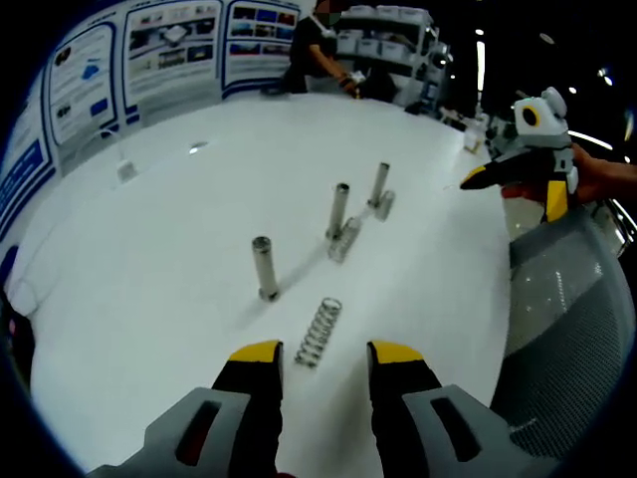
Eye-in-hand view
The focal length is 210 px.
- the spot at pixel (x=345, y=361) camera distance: 12.8 cm
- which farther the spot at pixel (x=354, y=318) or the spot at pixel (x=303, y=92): the spot at pixel (x=303, y=92)
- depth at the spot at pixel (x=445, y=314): 15.9 cm
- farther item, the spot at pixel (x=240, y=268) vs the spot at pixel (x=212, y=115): the spot at pixel (x=212, y=115)
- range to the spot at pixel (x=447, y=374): 12.0 cm
